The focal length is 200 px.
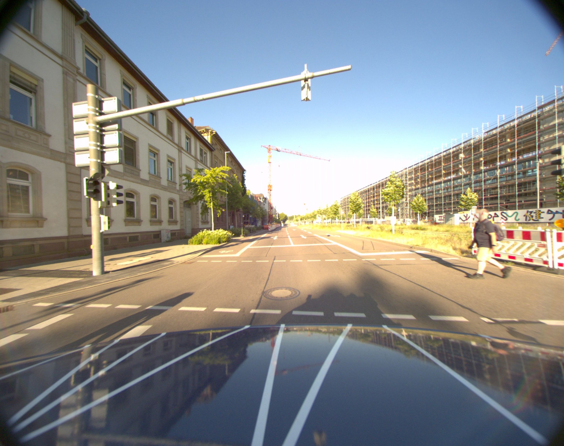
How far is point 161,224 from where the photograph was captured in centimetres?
1651

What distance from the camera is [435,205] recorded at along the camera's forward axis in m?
60.0

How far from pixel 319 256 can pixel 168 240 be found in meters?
13.6

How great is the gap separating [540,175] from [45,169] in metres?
62.0

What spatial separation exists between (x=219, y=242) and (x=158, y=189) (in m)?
6.76

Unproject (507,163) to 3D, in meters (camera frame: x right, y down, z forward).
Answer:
(43.87, -12.05, 38.73)

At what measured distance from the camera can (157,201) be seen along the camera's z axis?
53.5 feet

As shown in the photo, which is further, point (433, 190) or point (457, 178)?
point (433, 190)

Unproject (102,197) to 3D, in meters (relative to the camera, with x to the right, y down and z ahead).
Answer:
(-6.22, -0.97, 6.83)

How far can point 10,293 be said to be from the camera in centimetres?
521

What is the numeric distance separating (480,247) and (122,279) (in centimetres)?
1050

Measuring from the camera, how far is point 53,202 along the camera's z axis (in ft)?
28.8

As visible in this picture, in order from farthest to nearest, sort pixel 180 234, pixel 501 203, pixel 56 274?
pixel 501 203 → pixel 180 234 → pixel 56 274

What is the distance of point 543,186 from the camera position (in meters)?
34.6

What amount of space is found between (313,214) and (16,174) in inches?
2467

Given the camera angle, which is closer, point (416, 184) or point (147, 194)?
point (147, 194)

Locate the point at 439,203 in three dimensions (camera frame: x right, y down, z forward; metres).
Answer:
(45.27, -6.28, 57.45)

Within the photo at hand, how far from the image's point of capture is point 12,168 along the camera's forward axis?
743 centimetres

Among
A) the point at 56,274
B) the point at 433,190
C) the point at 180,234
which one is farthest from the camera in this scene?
the point at 433,190

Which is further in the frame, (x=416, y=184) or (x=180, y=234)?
(x=416, y=184)

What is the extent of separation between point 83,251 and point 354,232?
20.4 m

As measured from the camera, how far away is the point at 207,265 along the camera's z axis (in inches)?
328

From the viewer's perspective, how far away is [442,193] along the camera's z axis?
56872 mm
